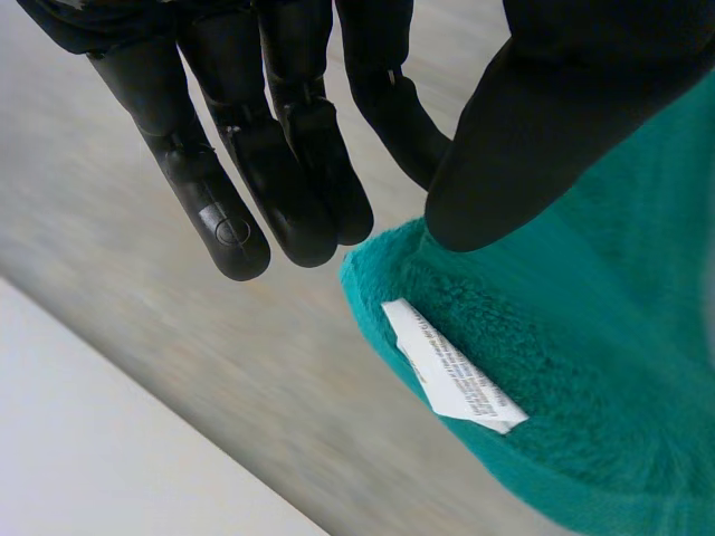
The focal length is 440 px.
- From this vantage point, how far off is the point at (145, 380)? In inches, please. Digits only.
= 25.7
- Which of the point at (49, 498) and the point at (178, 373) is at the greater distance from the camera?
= point at (178, 373)
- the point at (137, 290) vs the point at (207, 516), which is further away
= point at (137, 290)
